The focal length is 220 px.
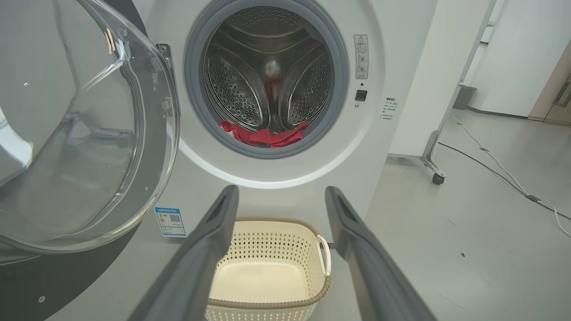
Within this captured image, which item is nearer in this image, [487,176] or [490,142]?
[487,176]

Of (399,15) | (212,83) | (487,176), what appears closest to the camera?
(399,15)

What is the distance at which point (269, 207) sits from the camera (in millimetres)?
552

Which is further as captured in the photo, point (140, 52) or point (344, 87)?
point (344, 87)

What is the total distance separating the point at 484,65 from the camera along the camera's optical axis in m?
2.368

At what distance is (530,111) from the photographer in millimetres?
2502

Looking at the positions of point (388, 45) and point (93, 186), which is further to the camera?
point (388, 45)

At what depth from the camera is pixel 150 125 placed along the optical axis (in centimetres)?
32.6

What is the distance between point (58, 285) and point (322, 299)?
0.488 metres

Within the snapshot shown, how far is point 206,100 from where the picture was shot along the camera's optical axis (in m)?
0.445

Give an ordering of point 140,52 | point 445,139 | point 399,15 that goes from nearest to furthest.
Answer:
point 140,52
point 399,15
point 445,139

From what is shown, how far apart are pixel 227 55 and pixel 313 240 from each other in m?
0.467

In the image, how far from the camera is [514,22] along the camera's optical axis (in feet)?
6.849

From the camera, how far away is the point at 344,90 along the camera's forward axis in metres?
0.429

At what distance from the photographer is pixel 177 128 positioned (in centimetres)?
31.0

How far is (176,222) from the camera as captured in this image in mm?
570

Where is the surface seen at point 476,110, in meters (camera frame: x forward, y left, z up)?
(2.547, -2.284, 0.548)

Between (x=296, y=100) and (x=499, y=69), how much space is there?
306.9 centimetres

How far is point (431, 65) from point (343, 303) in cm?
98.1

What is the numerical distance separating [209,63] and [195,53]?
6.5 cm

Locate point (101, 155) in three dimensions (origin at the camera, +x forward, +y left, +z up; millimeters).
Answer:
(265, 226, 1)

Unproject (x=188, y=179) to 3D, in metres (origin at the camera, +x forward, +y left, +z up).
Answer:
(0.502, 0.219, -0.053)

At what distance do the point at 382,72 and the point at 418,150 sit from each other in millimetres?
931
